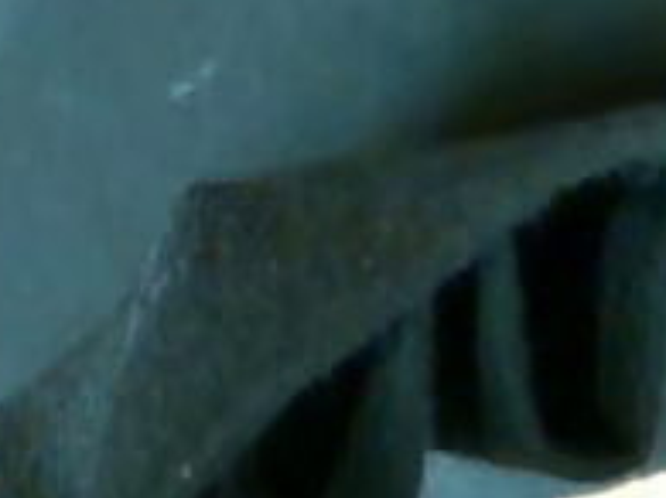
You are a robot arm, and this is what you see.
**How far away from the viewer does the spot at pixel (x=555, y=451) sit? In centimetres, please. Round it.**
14 cm

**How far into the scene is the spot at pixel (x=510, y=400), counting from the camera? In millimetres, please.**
142 mm

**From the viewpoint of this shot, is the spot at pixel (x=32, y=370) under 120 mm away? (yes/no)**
No

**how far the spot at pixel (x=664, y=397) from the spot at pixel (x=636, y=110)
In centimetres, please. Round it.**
4 cm

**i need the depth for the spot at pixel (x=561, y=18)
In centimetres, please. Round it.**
13 cm

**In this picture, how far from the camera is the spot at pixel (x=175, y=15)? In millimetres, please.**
145 mm

